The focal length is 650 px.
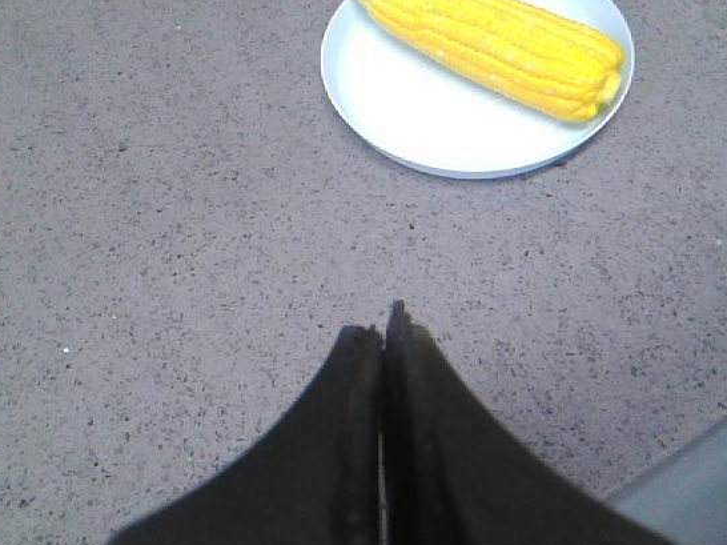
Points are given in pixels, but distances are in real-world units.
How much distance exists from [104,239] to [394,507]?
1.028ft

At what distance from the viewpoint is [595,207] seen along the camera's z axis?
0.34m

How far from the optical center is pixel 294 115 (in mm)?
395

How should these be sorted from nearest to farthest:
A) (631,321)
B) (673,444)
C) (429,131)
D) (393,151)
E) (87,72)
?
(673,444) → (631,321) → (393,151) → (429,131) → (87,72)

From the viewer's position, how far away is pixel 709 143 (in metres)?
0.36

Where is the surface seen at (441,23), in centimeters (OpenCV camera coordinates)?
(4.5, -14.2, 36.4)

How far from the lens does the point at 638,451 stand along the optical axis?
11.31 inches

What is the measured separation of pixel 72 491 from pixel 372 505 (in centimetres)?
27.1

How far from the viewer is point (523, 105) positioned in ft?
1.24

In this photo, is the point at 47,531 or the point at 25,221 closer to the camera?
the point at 47,531

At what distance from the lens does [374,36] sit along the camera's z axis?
41.3cm

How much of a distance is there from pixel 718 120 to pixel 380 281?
0.22 meters

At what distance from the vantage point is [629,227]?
337 mm

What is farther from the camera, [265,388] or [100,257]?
[100,257]

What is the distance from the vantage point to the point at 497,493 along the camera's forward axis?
0.07m

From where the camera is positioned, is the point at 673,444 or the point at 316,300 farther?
the point at 316,300

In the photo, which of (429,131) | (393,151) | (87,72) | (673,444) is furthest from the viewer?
(87,72)

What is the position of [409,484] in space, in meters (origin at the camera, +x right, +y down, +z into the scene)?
(0.006, 0.027, 0.085)

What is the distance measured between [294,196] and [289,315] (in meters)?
0.07

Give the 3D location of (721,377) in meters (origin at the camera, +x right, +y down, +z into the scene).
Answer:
(0.162, 0.048, 0.298)

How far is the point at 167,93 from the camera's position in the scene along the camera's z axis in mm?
414

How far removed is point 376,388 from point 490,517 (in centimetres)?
4.2

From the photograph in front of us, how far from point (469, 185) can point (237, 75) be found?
17.0cm
